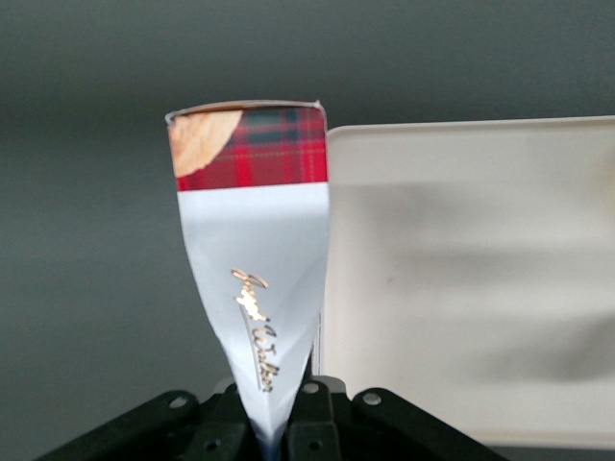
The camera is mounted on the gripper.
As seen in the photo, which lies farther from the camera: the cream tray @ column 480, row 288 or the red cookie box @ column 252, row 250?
cream tray
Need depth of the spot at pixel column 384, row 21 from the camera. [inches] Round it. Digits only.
12
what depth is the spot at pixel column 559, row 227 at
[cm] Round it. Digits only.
31
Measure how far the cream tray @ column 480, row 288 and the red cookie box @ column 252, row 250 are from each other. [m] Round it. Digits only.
0.27
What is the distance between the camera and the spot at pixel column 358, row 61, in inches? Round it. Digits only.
12
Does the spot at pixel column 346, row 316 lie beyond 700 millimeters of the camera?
no
